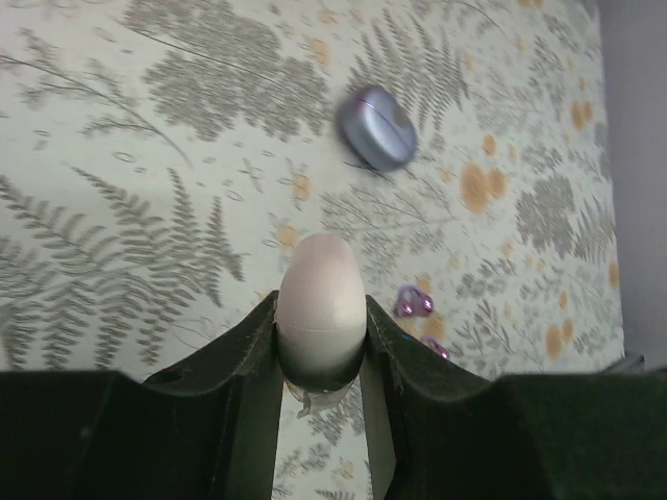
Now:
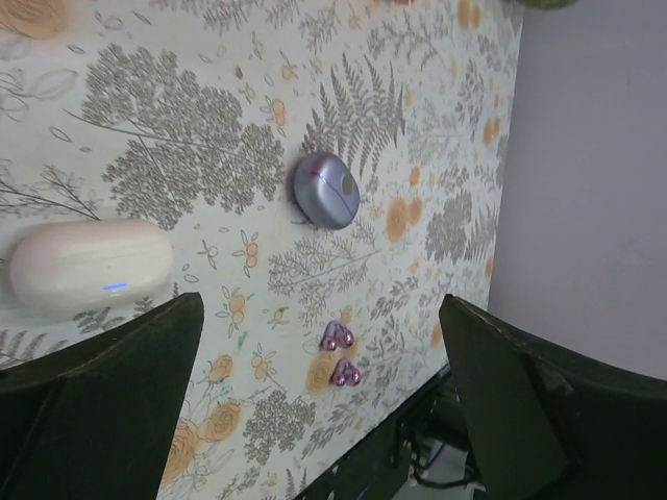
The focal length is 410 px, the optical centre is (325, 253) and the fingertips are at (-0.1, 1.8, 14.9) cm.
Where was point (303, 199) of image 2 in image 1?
[353, 134]
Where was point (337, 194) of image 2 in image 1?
[387, 123]
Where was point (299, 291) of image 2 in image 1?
[361, 240]
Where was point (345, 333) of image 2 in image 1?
[423, 299]
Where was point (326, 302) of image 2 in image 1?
[397, 262]
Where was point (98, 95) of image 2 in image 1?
[139, 7]
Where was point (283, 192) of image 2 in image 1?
[331, 129]
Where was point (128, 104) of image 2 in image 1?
[166, 19]
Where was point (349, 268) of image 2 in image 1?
[421, 229]
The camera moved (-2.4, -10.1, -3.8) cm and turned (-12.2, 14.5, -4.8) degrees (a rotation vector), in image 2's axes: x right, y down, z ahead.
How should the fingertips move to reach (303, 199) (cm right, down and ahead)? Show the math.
In image 1: (353, 134)
Lens distortion: small
With the camera's turn undone = (353, 134) rotated by (12.2, -14.5, 4.8) degrees = (261, 27)
Disparity in y = 27 − 199 = -172 px
Pixels from centre = 27 − 253 = -226 px
Depth = (focal length × move down − pixels from centre × move ahead) ÷ disparity = (410 × (-10.1) − (-226) × (-3.8)) ÷ (-172) = (-4141 − 858.8) ÷ (-172) = -4999.8 ÷ (-172) = 29.1 cm
Right of the camera = (x − centre x) × depth ÷ focal length = (303 − 325) × 29.1 ÷ 410 = -1.6 cm
Down from the camera = (y − centre y) × depth ÷ focal length = (199 − 253) × 29.1 ÷ 410 = -3.8 cm
Offset = (right, down, depth) − fingertips = (-1.6, -3.8, 29.1) − (-0.1, 1.8, 14.9) = (-1.5, -5.6, 14.2) cm
Would the fingertips close on that exact spot? no
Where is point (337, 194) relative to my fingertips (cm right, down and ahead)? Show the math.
In image 1: (387, 123)
Lens distortion: small
With the camera's turn undone = (387, 123) rotated by (12.2, -14.5, 4.8) degrees = (299, 22)
Disparity in y = 22 − 194 = -172 px
Pixels from centre = 22 − 253 = -231 px
Depth = (focal length × move down − pixels from centre × move ahead) ÷ disparity = (410 × (-10.1) − (-231) × (-3.8)) ÷ (-172) = (-4141 − 877.8) ÷ (-172) = -5018.8 ÷ (-172) = 29.2 cm
Right of the camera = (x − centre x) × depth ÷ focal length = (337 − 325) × 29.2 ÷ 410 = 0.9 cm
Down from the camera = (y − centre y) × depth ÷ focal length = (194 − 253) × 29.2 ÷ 410 = -4.2 cm
Offset = (right, down, depth) − fingertips = (0.9, -4.2, 29.2) − (-0.1, 1.8, 14.9) = (1.0, -6.0, 14.3) cm
Would the fingertips close on that exact spot? no
